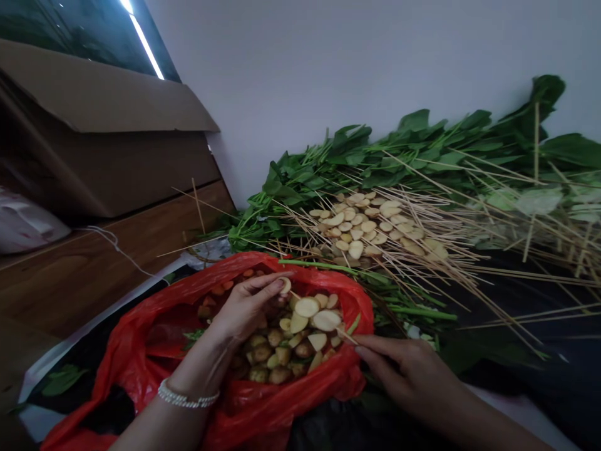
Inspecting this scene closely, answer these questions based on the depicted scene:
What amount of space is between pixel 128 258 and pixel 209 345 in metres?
0.32

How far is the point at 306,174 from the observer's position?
47.4 centimetres

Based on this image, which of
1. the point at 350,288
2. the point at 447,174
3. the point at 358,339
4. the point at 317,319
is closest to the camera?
the point at 358,339

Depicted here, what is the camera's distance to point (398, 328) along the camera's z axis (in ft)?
0.95

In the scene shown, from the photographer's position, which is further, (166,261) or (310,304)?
(166,261)

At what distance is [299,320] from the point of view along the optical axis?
0.29 metres

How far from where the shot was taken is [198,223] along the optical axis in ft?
1.77

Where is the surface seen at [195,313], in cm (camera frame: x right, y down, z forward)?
(-18.7, 20.6, 34.1)

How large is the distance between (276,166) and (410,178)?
12.41 inches

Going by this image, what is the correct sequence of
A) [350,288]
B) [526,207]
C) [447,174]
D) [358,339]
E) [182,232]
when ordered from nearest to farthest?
[358,339]
[350,288]
[526,207]
[447,174]
[182,232]

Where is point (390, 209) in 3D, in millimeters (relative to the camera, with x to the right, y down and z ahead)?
(183, -43, 398)

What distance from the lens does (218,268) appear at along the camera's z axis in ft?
1.23

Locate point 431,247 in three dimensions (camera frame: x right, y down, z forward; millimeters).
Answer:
(232, 53, 347)

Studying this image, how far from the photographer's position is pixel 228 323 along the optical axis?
0.774 feet

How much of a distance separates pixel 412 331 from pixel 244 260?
317mm

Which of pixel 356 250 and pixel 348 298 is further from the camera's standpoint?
pixel 356 250

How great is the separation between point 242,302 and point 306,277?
0.11 metres

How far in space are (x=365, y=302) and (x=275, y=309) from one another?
15.0 cm

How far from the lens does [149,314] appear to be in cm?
29.0

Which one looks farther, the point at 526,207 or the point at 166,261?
the point at 166,261

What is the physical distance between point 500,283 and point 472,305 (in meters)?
0.09

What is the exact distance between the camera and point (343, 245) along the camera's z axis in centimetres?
37.5

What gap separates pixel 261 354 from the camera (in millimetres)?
258
